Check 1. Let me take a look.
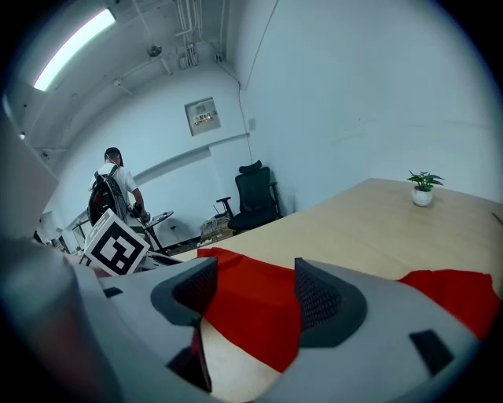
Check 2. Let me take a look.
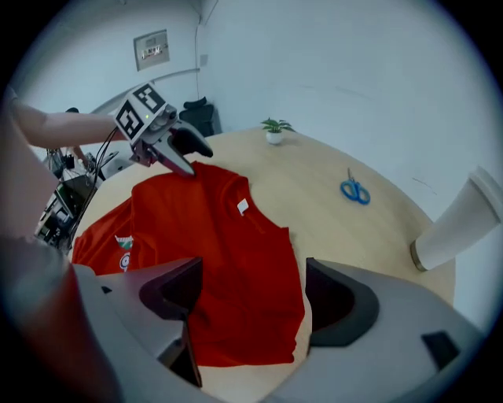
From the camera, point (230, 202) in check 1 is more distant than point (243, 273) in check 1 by 1695 mm.
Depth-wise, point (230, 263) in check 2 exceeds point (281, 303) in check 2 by 32 mm.
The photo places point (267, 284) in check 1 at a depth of 165 mm.
